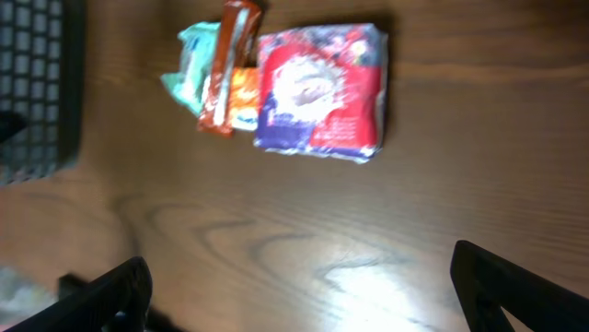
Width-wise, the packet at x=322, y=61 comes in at 13 centimeters.
